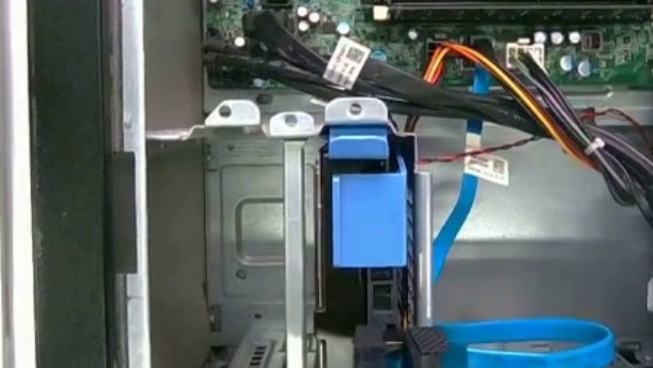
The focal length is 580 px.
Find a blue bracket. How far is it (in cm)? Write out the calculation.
Position in the image: (368, 197)
Edges: (366, 124), (373, 267)
Apparent size = √((373 - 366)² + (267 - 124)²) = 143 px
Physical size ≈ 4.0 cm
Distance = focal length · physical size / apparent size = 580 · 4.0 / 143 = 16.2 cm
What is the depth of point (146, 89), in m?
0.155
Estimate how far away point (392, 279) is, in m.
0.168
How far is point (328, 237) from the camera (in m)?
0.167
